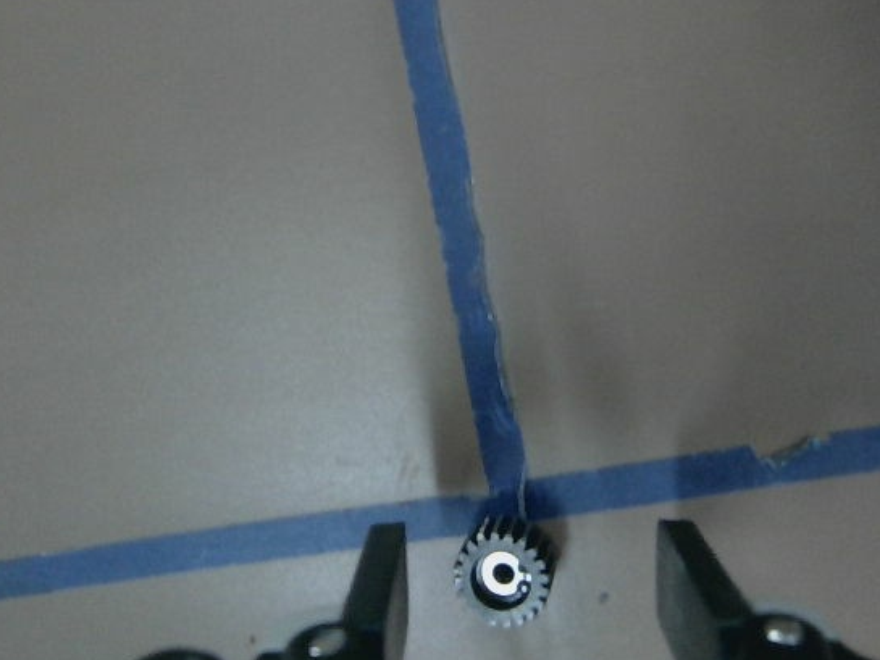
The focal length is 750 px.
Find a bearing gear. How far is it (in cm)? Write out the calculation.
Location: (506, 562)
Edges: (471, 534), (543, 606)
Apparent span = √((543 - 471)² + (606 - 534)²) = 102 px
Physical span ≈ 2.2 cm
Depth = focal length · physical span / apparent span = 750 · 2.2 / 102 = 16.2 cm
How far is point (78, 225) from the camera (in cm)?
17.8
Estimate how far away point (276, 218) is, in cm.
17.2
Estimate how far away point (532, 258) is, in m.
0.167
